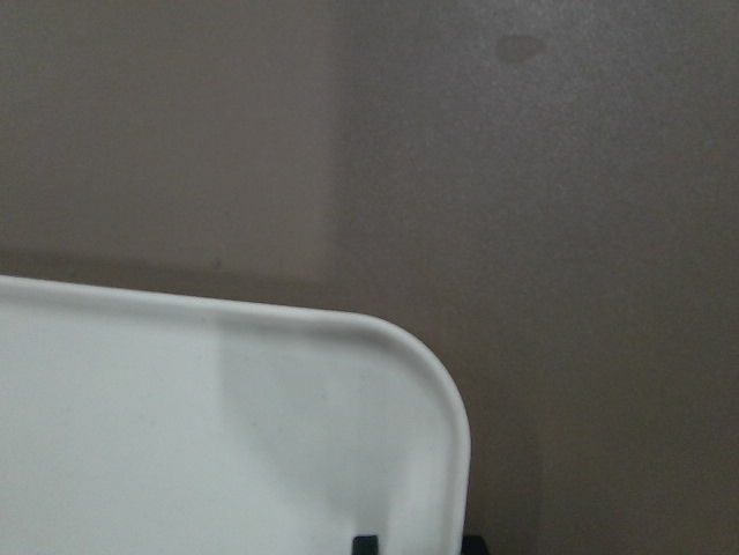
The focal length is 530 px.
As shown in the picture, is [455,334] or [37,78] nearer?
[455,334]

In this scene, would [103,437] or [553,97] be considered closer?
[553,97]

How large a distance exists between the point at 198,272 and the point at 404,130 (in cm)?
8.2

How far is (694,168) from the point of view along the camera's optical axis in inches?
5.70

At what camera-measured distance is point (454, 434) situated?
154 millimetres

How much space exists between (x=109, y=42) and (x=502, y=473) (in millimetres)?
192

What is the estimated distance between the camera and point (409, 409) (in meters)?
0.158

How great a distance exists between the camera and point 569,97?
0.499ft

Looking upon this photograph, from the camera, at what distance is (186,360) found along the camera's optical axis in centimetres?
17.3

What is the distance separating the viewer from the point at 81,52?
7.42 inches

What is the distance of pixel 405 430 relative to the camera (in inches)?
6.22

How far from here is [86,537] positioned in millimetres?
179

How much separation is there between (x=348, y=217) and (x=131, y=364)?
87mm

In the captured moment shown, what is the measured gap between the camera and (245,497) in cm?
16.8

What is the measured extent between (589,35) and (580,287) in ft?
0.235

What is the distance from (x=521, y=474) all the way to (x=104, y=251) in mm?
154

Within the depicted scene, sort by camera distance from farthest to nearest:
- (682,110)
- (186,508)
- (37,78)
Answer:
(37,78) > (186,508) > (682,110)

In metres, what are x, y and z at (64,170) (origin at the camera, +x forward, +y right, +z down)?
(0.189, -0.109, -0.037)

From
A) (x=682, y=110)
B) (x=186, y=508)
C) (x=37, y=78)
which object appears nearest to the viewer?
(x=682, y=110)

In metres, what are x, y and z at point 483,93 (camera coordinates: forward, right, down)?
(0.158, 0.033, -0.054)

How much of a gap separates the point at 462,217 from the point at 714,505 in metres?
0.103

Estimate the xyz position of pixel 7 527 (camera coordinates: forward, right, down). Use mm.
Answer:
(185, -127, 88)
